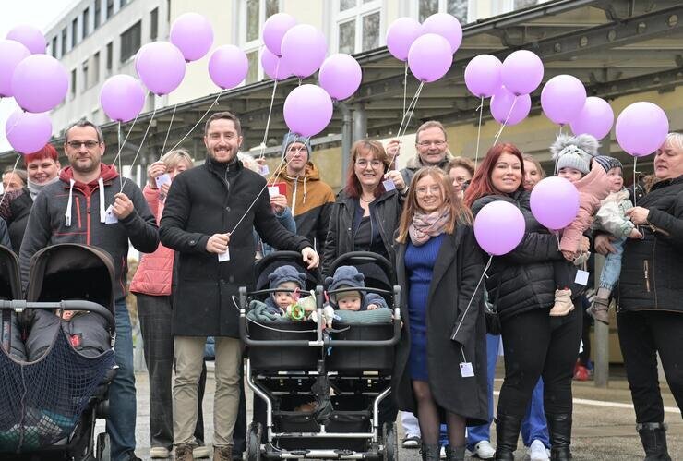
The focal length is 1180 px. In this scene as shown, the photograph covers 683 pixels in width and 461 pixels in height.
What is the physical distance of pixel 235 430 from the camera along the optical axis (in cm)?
751

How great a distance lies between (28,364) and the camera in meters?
5.12

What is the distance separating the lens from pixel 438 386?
6.47 metres

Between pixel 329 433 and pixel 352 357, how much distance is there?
16.8 inches

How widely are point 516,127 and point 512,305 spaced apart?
8.06 meters

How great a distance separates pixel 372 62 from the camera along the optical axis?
1197cm

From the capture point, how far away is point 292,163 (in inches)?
320

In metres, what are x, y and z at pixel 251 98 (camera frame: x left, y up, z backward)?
(1.09, 1.60, -14.27)

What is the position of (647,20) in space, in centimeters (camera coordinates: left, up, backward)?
(-260, 178, -1002)

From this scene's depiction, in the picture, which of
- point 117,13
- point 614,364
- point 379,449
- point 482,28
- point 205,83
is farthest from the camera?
point 117,13

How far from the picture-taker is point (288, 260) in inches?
272

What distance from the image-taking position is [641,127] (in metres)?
7.04

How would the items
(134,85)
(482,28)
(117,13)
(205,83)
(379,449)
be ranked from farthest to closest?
1. (117,13)
2. (205,83)
3. (482,28)
4. (134,85)
5. (379,449)

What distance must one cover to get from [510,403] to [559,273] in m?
0.81

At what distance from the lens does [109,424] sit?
6594mm

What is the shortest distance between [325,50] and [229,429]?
2.79 meters

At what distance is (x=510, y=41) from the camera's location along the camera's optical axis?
11078mm

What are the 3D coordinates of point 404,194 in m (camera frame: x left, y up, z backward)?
(-0.41, 0.23, -7.58)

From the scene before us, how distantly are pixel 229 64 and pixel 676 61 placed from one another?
17.7 ft

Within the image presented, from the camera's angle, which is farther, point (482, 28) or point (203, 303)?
point (482, 28)

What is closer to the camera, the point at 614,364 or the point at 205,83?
the point at 614,364

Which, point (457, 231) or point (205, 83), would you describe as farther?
point (205, 83)

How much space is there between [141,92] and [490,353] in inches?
119
